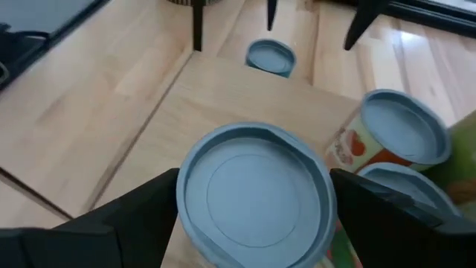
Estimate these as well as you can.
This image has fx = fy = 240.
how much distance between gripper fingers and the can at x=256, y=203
1.5cm
